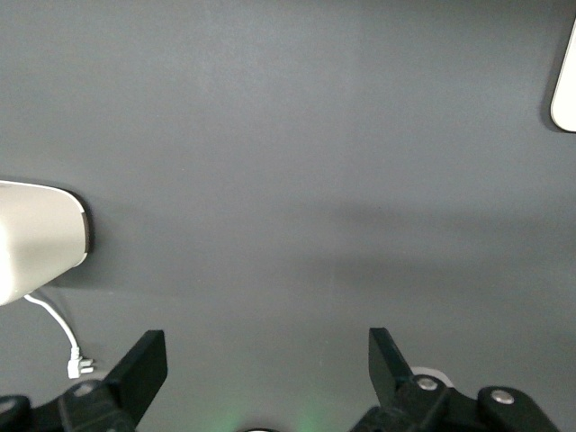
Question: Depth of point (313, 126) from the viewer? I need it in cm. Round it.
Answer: Roughly 51 cm from the viewpoint.

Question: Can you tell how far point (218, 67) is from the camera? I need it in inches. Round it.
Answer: The camera is 19 in from point (218, 67).

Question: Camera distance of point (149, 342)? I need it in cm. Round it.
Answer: About 14 cm from the camera.

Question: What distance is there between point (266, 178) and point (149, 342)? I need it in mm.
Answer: Around 411 mm.

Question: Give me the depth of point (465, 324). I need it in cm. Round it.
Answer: Approximately 58 cm.

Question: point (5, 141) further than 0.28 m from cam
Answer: Yep.

